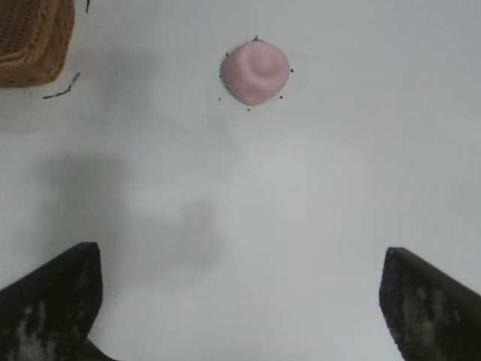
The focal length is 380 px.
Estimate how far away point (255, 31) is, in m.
0.352
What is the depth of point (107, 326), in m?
0.329
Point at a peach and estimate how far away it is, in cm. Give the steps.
Location: (255, 71)
Edge pixels: (227, 88), (285, 55)
Span in pixels = sqrt((285 - 227)**2 + (88 - 55)**2) = 67 px
Real span ~ 5.8 cm
Distance = focal length * real span / span in pixels = 380 * 5.8 / 67 = 32.9 cm
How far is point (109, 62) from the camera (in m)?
0.358
